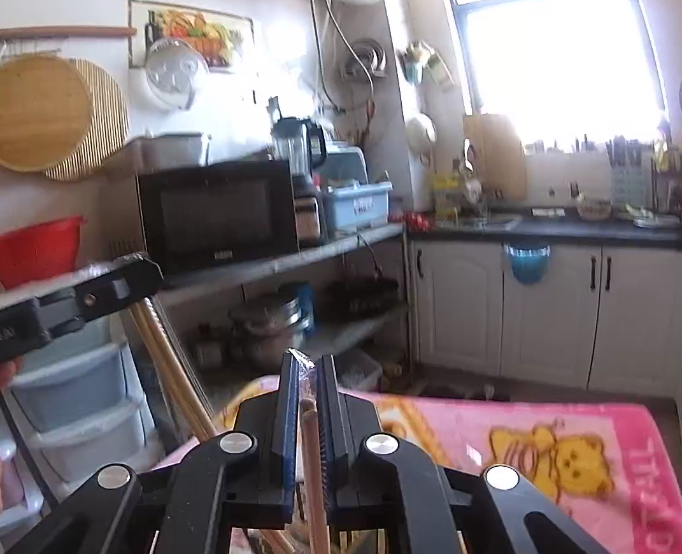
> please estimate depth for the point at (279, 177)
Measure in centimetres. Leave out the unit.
96.7
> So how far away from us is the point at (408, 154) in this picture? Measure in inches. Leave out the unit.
74.5
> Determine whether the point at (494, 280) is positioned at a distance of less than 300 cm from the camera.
Yes
